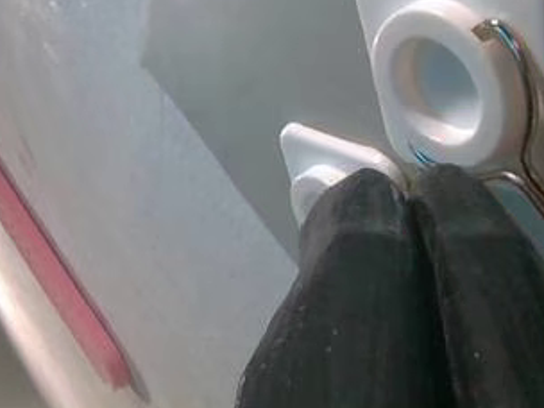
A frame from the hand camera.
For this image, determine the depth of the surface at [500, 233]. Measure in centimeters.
7.4 centimeters
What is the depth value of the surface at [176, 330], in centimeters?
41.5 centimeters
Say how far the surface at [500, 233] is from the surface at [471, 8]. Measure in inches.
1.9 inches
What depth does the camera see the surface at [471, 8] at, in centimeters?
10.8 centimeters
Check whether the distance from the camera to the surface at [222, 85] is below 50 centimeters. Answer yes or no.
yes
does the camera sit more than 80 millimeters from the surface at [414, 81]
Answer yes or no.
yes
